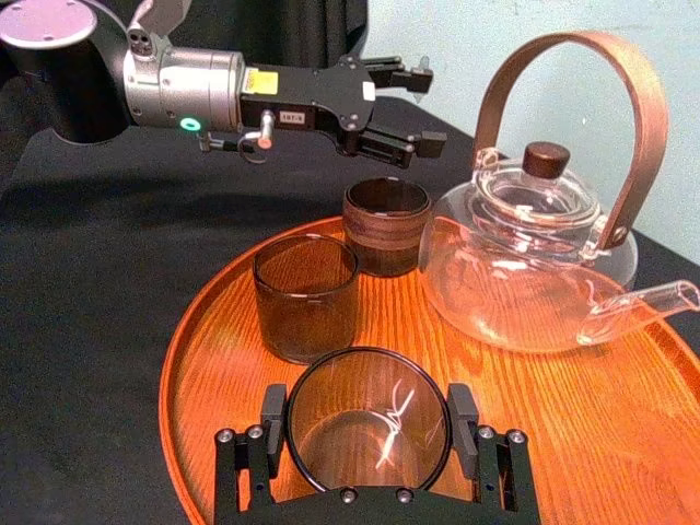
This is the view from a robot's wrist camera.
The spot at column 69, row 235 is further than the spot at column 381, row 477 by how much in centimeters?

The gap is 21.2 centimetres.

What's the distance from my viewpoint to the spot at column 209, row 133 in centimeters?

35.4 centimetres, roughly.

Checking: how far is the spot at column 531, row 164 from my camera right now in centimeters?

The spot at column 531, row 164 sits about 26.5 centimetres away.

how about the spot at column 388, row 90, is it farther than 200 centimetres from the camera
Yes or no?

No

